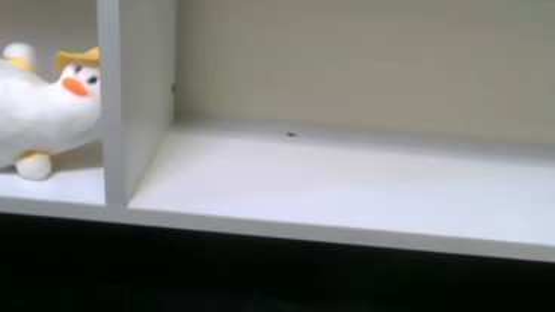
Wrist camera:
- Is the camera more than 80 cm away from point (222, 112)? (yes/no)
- No
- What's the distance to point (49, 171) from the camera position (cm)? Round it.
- Looks like 33 cm.
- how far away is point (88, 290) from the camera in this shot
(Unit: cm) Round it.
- Around 36 cm.
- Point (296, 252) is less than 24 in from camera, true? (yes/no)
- Yes
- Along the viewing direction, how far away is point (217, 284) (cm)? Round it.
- Depth: 38 cm.
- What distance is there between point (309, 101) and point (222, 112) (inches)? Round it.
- About 3 in, straight-line.
